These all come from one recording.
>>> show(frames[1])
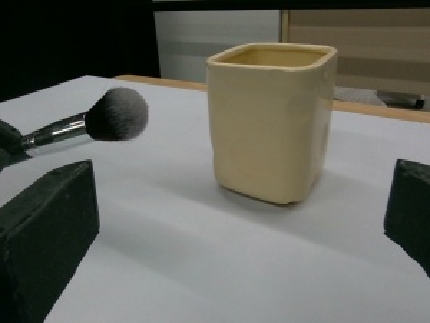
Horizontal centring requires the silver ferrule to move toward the right.
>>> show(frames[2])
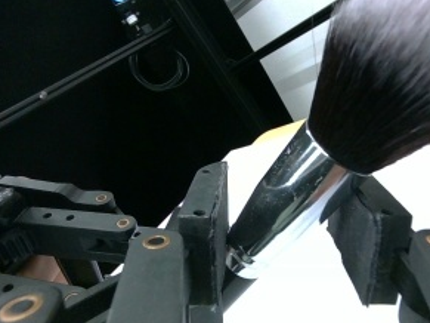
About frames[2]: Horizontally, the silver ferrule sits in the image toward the right.
